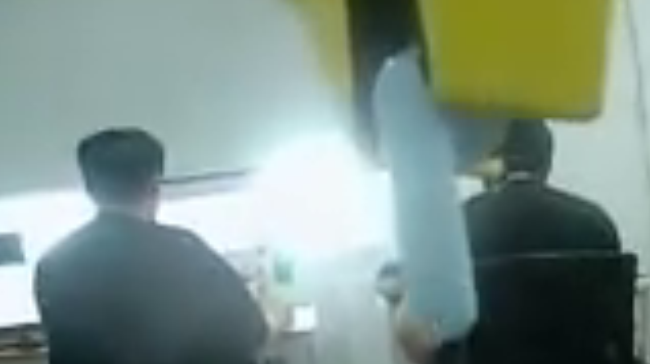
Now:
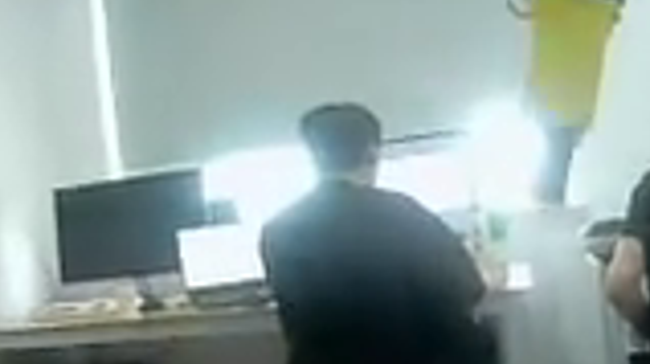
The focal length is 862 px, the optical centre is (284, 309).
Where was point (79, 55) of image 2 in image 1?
out of view
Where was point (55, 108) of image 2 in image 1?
out of view
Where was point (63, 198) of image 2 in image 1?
out of view
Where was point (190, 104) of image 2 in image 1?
out of view
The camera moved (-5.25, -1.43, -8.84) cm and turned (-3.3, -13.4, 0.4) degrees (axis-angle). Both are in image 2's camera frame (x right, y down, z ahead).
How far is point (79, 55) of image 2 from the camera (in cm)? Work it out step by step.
Same point in image 1: out of view, so can't triangulate
Depth by eye ~ 306.8 cm
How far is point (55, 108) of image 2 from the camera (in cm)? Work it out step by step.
Same point in image 1: out of view, so can't triangulate
Depth by eye ~ 311.9 cm
